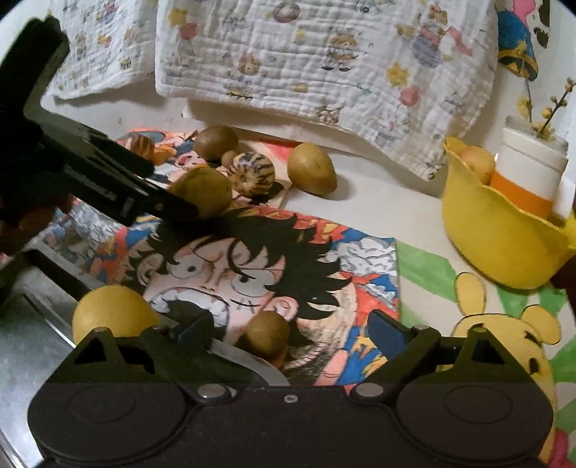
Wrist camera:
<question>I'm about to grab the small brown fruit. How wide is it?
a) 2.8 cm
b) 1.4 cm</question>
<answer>a)</answer>
